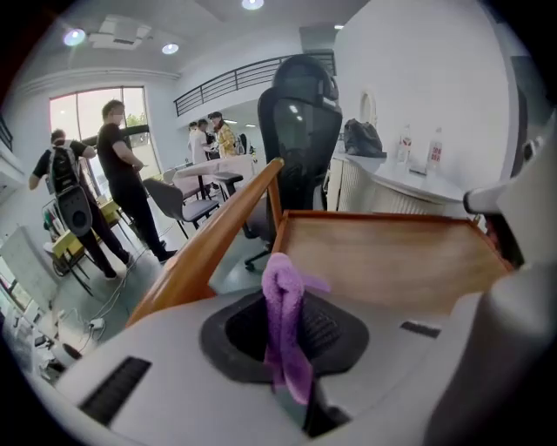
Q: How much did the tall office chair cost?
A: I can't tell the chair's price from the photo.
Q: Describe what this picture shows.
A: A wide-angle view from a gripper holding a piece of fabric near a wooden-edged surface, with an office chair, bottles on a counter and several people standing in a bright room behind.
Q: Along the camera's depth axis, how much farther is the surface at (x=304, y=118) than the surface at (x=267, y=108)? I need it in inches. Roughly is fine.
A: Roughly 3 inches farther from the camera.
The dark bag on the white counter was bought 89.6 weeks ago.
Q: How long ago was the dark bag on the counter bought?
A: It was bought 89.6 weeks ago.
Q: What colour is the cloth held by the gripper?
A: The cloth is purple.
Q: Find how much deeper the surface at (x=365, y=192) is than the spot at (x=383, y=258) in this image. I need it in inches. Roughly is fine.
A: 27 inches, approximately.
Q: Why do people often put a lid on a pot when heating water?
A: A lid traps heat, so the water boils sooner.
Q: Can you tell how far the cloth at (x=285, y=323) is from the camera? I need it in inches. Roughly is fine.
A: It's 3 inches away.
